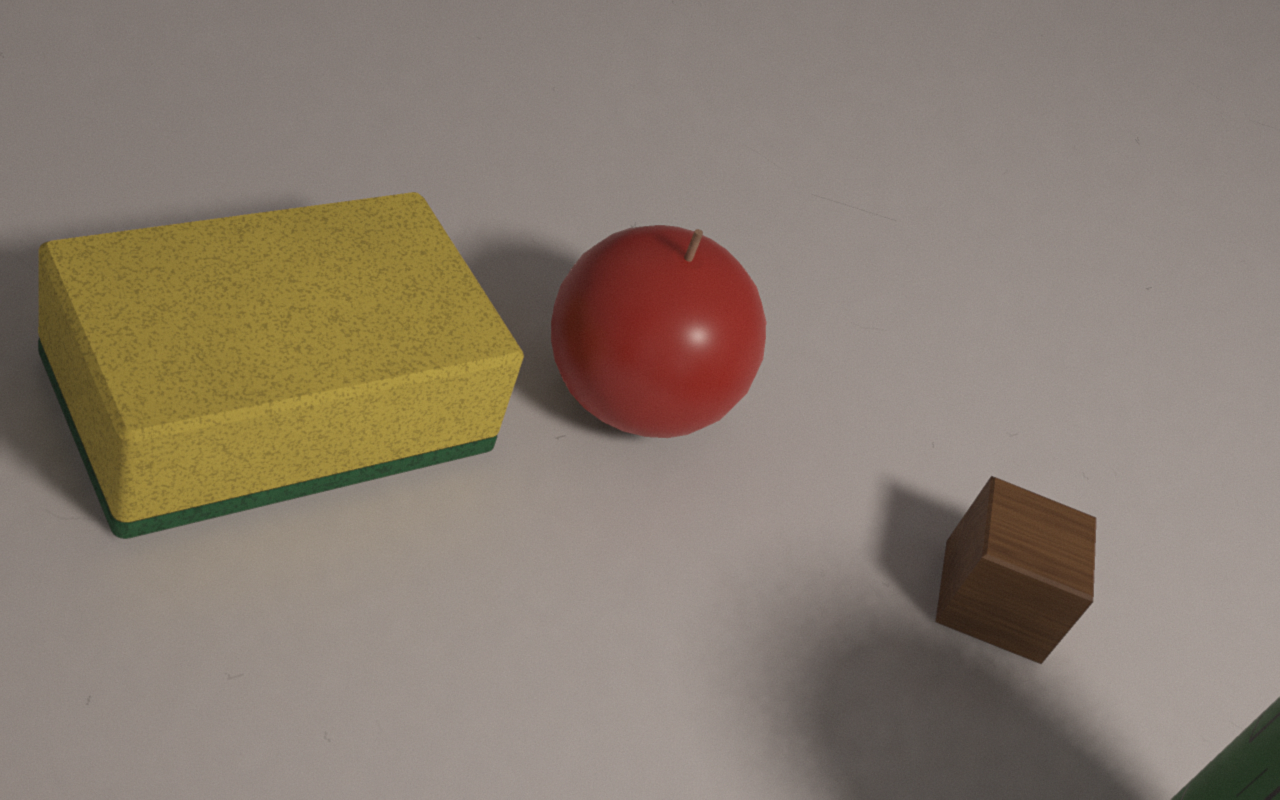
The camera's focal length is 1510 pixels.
[request] checking depth order, the sponge at (269, 356) or point (1102, 79) nearer the camera? Tell me briefly.
[reply] The sponge at (269, 356), I think.
[request] Point (504, 381) or point (391, 170), farther from camera? Answer in a sentence.
[reply] Point (391, 170) lies farther out.
[request] What distance is the block at (1018, 570) from the camera at? Answer in a sentence.
[reply] It's roughly 42.2 centimeters from the lens.
